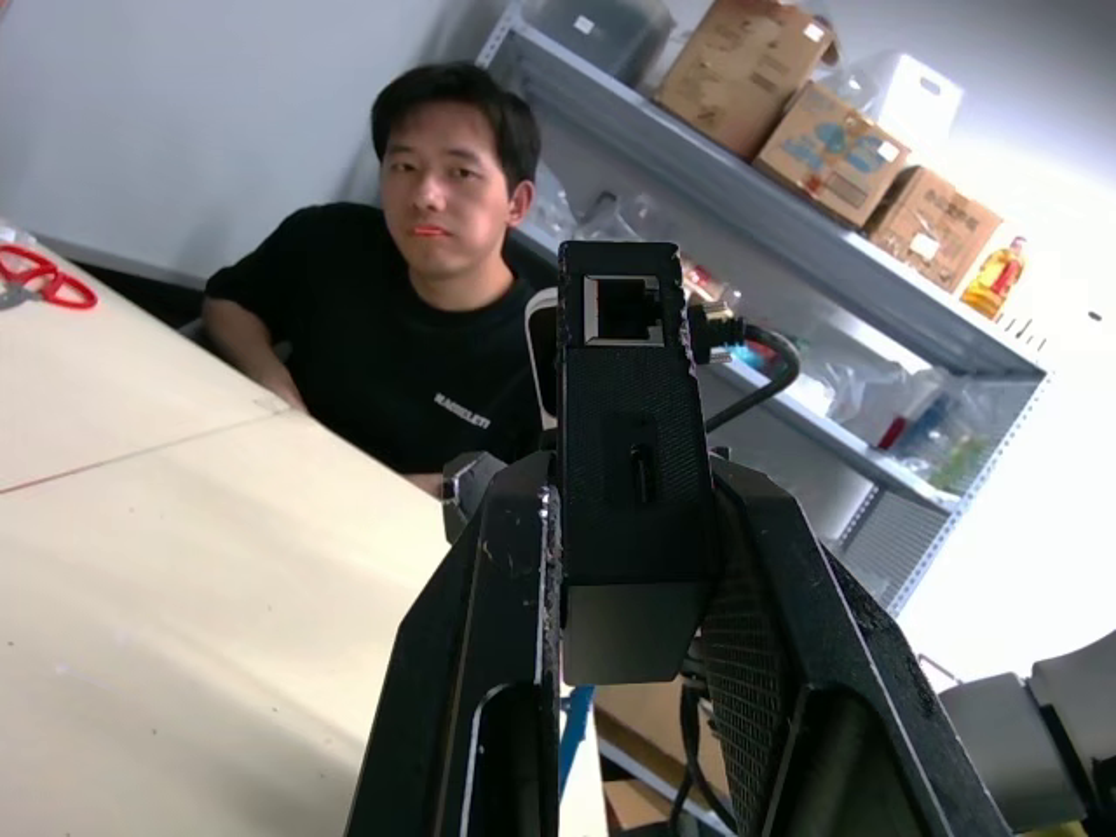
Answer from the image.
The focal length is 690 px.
Would you mind estimating how wide the box at column 827, row 149 is? Use a full sentence.
Answer: The width across the box at column 827, row 149 works out to 0.26 metres.
Quick one: depth of the box at column 827, row 149? Use a full sentence.
Answer: The camera depth at the box at column 827, row 149 is 1.39 metres.
